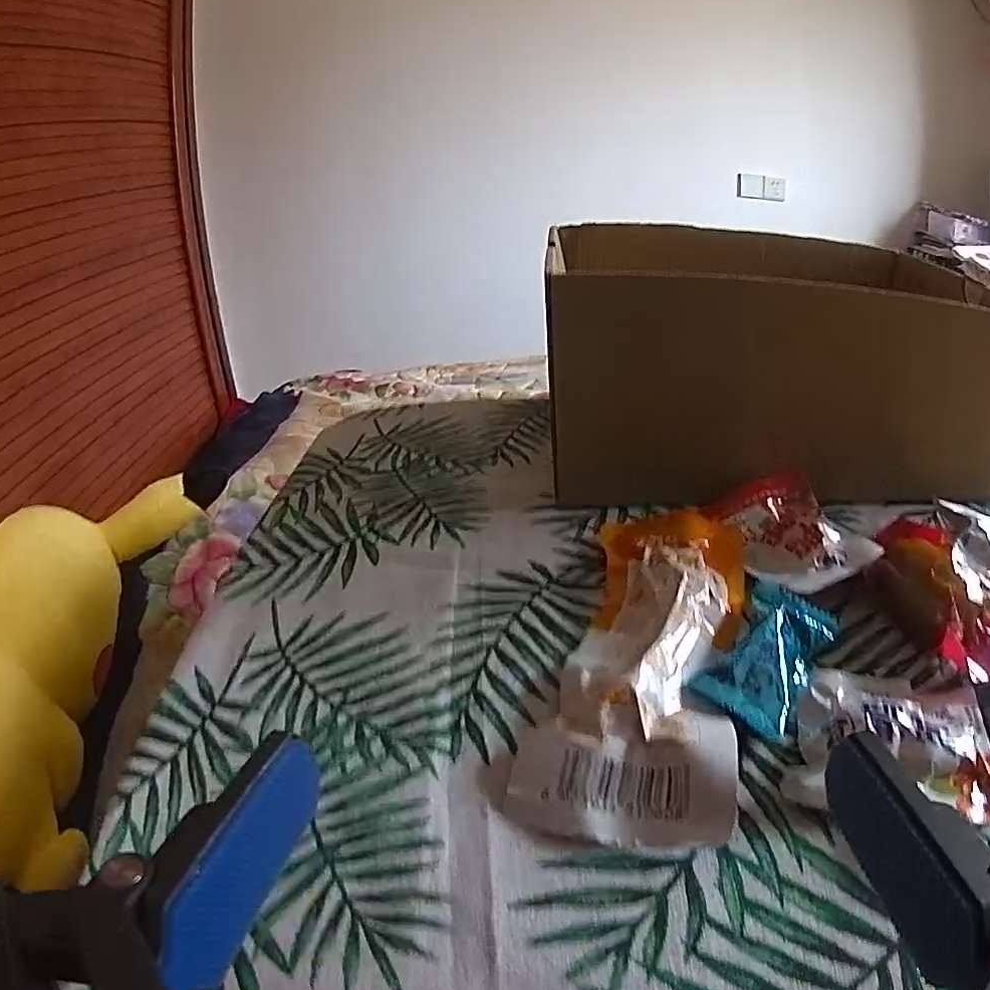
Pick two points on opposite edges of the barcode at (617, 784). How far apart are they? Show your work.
Actual size ≈ 3.9 cm
Edges: (558, 778), (689, 793)
Size in pixels = √((689 − 558)² + (793 − 778)²) = 132 px
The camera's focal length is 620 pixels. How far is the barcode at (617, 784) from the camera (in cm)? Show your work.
Distance = focal length × actual size / size in pixels = 620 × 3.9 / 132 = 18.3 cm
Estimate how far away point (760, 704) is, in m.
0.20
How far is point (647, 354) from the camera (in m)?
0.27
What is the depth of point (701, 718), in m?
0.19
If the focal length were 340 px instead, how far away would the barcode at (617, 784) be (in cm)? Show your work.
Distance = focal length × actual size / size in pixels = 340 × 3.9 / 132 = 10.0 cm
